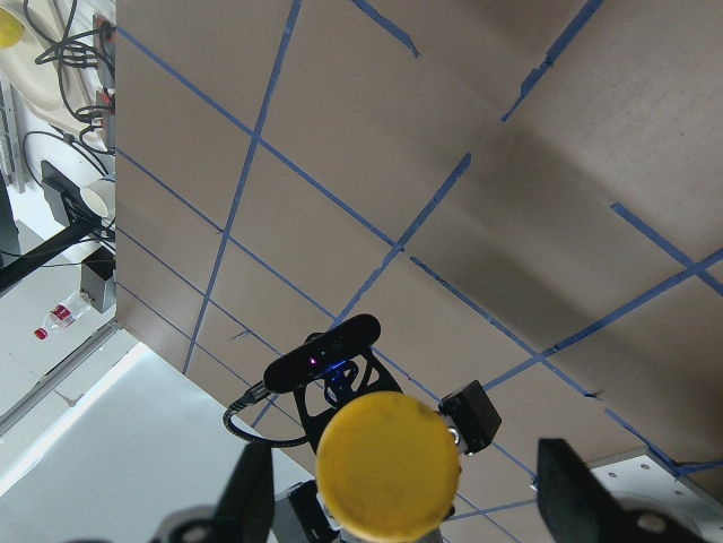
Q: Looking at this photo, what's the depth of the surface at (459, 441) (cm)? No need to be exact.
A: Approximately 25 cm.
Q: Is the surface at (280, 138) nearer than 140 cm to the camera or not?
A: Yep.
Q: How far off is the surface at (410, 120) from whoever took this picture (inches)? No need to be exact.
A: Approximately 22 in.
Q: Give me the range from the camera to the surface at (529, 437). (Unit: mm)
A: Approximately 824 mm.
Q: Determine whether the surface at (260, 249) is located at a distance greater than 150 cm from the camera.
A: Nope.
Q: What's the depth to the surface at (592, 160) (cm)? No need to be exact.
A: Approximately 49 cm.
